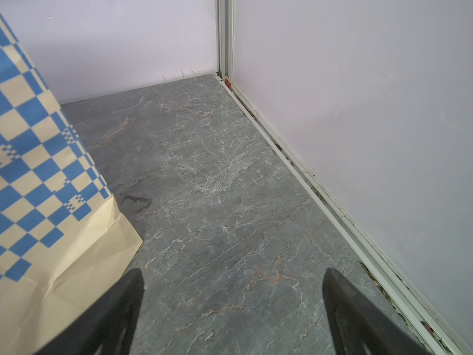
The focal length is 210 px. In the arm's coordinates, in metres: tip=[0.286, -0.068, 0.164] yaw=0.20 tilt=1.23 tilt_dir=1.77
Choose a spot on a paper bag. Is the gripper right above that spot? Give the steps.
Paper bag: at (35, 242)
Spot straight below the gripper: (230, 331)
Gap right in the picture ≈ -0.136 m
Gap up in the picture ≈ 0.036 m
Picture right, in the arm's axes = (cos(yaw), sin(yaw)) = (cos(0.20), sin(0.20)) = (0.980, 0.199)
Picture up, in the arm's axes = (-sin(yaw), cos(yaw)) = (-0.199, 0.980)
Move = gap right × picture right + gap up × picture up = -0.136 × (0.980, 0.199) + 0.036 × (-0.199, 0.980) = (-0.140, 0.008) m
Target = tip + move = (0.286, -0.068) + (-0.140, 0.008) = (0.146, -0.060) m
Length of the move = √((-0.140)² + 0.008²) = 0.140 m
Lined up (within 0.02 m)? 0.140 ≥ 0.02, so no
